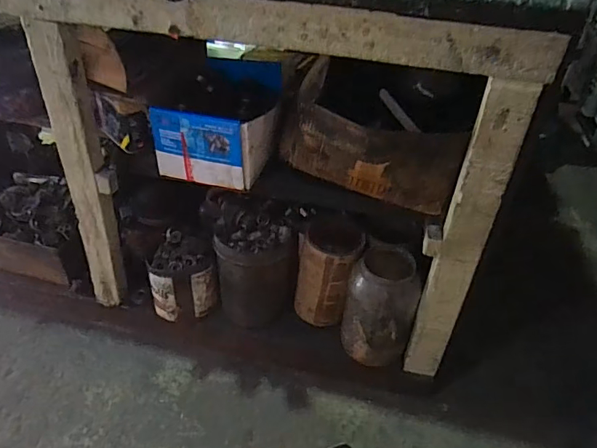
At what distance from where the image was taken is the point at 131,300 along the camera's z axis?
3.768 ft

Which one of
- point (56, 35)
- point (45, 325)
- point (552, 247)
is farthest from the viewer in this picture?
point (552, 247)

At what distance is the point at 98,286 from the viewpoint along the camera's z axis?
3.678ft

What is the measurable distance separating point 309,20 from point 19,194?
877mm

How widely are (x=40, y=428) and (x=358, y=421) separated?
0.66m

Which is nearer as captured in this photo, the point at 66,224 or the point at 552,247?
the point at 66,224

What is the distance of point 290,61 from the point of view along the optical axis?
1116 millimetres

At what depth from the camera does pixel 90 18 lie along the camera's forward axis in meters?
0.75

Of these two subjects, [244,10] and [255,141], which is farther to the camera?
[255,141]

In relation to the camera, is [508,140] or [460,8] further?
[508,140]

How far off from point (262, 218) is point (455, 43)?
517 millimetres

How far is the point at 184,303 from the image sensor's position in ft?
3.49

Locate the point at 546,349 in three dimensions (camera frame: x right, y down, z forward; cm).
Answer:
(62.2, 31.3, 120.5)

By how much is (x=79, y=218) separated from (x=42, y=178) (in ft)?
1.02

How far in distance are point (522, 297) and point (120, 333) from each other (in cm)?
101.0

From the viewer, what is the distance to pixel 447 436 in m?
1.01

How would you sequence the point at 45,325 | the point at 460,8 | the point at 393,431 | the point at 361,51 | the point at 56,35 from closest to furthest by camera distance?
1. the point at 460,8
2. the point at 361,51
3. the point at 56,35
4. the point at 393,431
5. the point at 45,325

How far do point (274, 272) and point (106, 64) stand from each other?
0.52 metres

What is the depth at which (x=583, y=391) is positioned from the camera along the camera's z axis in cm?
113.2

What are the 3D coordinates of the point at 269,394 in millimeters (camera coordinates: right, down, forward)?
(-65, 378, 1068)

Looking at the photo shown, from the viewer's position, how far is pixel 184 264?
40.54 inches

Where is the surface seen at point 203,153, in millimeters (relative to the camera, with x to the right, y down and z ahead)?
(-173, -128, 878)

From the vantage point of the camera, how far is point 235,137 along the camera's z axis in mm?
841
